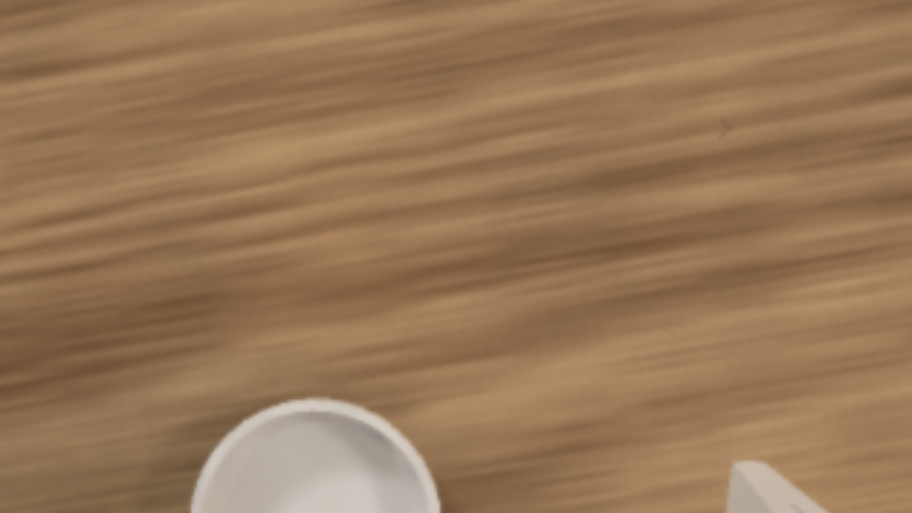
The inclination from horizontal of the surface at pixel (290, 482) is 0°.
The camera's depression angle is 88°.
